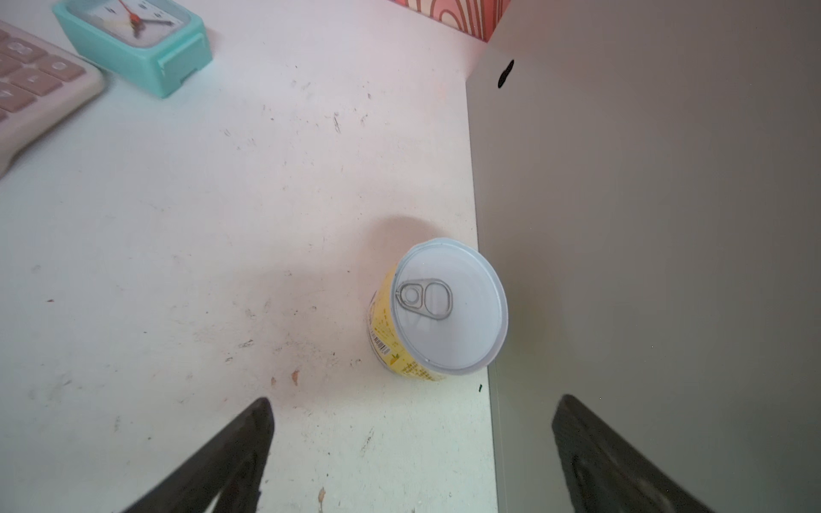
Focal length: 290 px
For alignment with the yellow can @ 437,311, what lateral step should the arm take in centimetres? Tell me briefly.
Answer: 1.6 cm right, approximately.
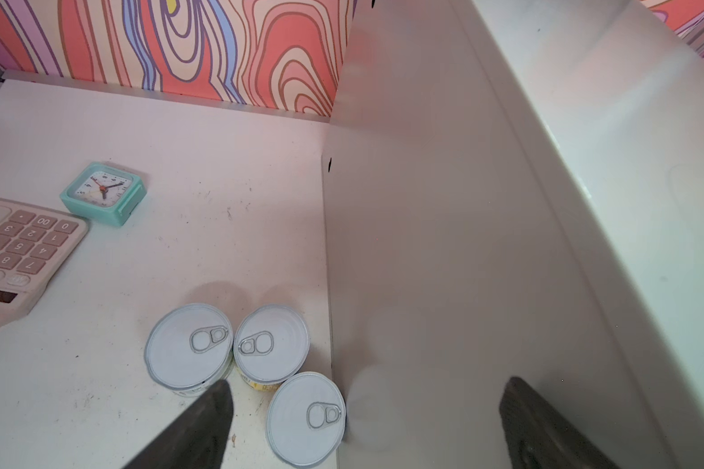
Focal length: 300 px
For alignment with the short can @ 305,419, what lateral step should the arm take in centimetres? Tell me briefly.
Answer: 5.5 cm left, approximately.
